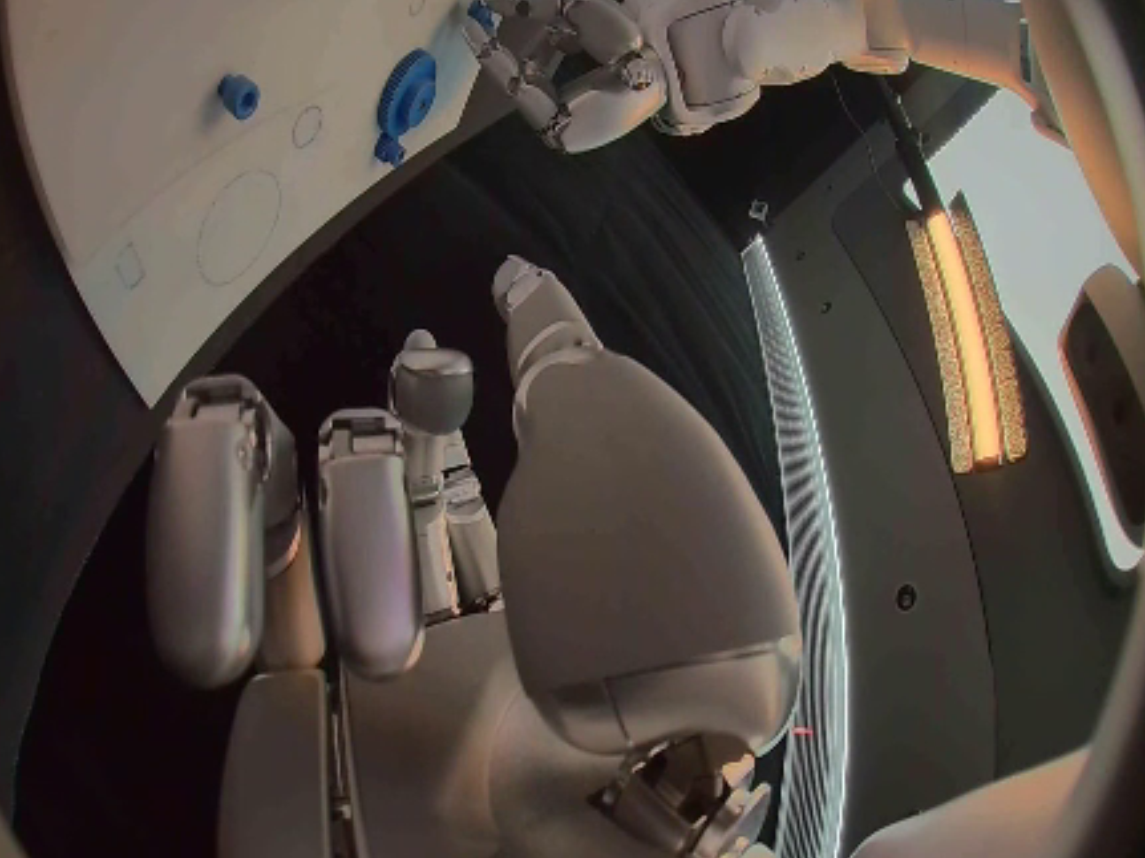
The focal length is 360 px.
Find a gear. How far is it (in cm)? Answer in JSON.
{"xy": [405, 88], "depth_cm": 21.7}
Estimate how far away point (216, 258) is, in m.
0.156
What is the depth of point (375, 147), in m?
0.249
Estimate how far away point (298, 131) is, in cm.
16.2
